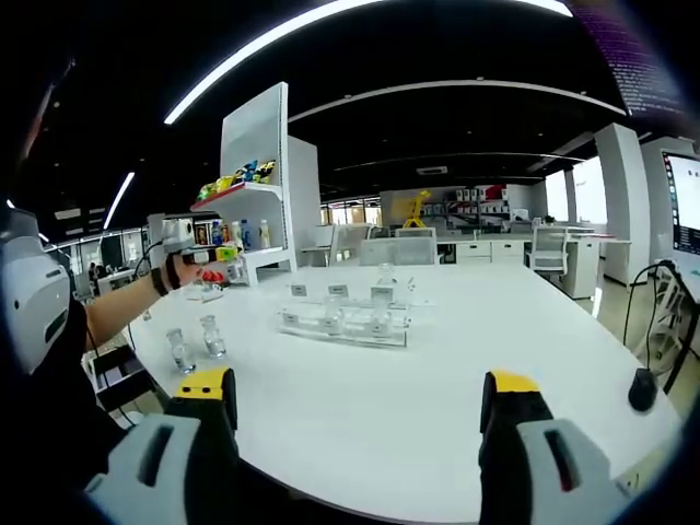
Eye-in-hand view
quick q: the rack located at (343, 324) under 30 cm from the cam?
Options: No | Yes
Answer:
No
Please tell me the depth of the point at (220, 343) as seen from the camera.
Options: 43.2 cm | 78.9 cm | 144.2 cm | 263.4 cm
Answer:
43.2 cm
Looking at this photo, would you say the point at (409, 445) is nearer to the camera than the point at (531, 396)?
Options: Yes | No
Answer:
No
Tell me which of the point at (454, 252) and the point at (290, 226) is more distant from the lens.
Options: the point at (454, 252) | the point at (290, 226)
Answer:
the point at (454, 252)
